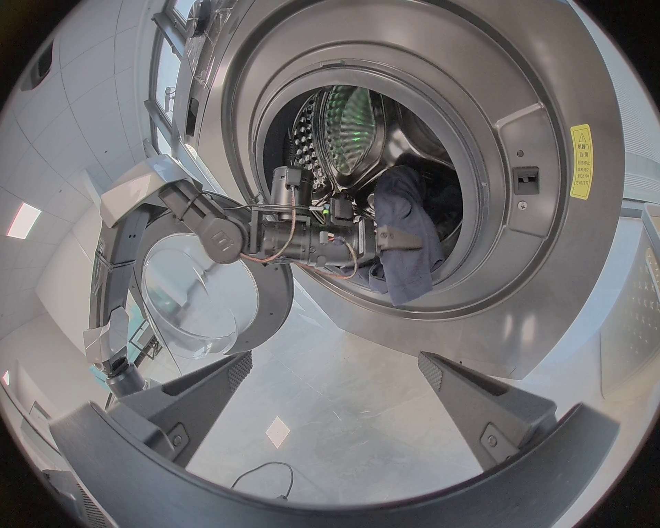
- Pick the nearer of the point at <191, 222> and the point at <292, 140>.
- The point at <191, 222>
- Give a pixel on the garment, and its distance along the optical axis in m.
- <410, 270>, 0.208 meters
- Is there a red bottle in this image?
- No
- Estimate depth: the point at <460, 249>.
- ~0.162 meters
